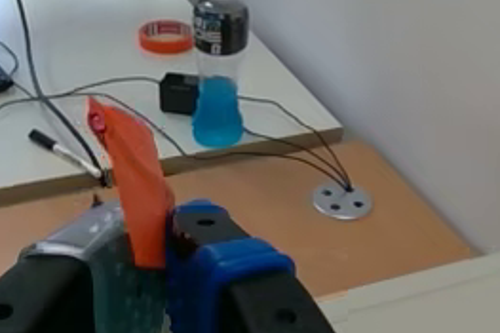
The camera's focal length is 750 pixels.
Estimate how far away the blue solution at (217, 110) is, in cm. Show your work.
True size ~ 9.3 cm
Edge pixels: (217, 77), (217, 147)
Apparent size = 147 - 77 = 70 px
Depth = focal length * true size / apparent size = 750 * 9.3 / 70 = 99.6 cm
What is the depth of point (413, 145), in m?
0.937
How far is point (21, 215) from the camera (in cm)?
87.7
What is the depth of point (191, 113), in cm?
104.7
